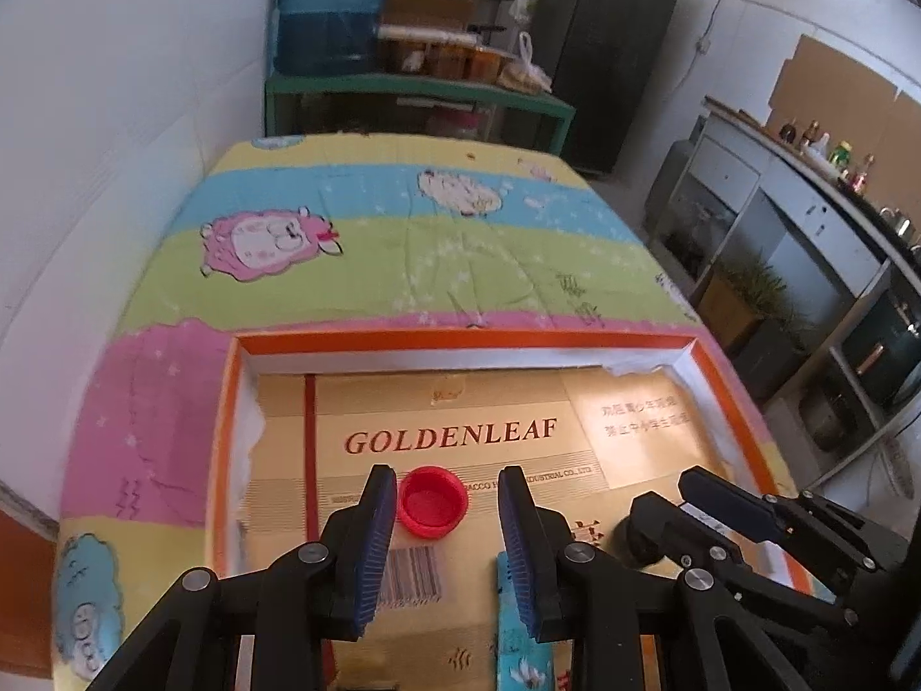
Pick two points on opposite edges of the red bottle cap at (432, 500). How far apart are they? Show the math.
True span ≈ 3.3 cm
Endpoints: (429, 541), (436, 466)
Apparent span = √((436 − 429)² + (541 − 466)²) = 75 px
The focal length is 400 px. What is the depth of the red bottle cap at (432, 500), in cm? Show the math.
Distance from the camera = focal length × true span / apparent span = 400 × 3.3 / 75 = 17.6 cm
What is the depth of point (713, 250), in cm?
123.6
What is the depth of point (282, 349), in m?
0.189
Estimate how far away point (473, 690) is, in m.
0.126
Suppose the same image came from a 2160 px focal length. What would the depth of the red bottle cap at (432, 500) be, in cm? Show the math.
Distance from the camera = focal length × true span / apparent span = 2160 × 3.3 / 75 = 95.0 cm
